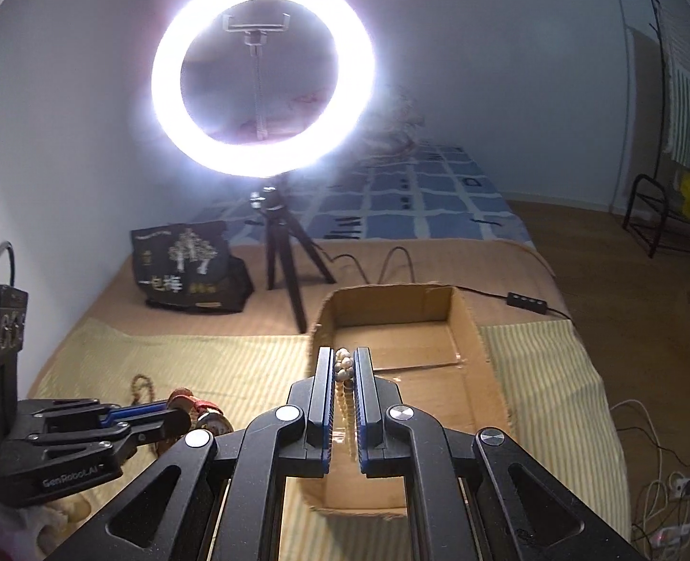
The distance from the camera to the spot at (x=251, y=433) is 7 cm.
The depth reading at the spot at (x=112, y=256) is 59 cm.
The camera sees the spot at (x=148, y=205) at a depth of 70 cm.
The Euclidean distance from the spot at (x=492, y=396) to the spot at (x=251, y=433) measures 24 cm.
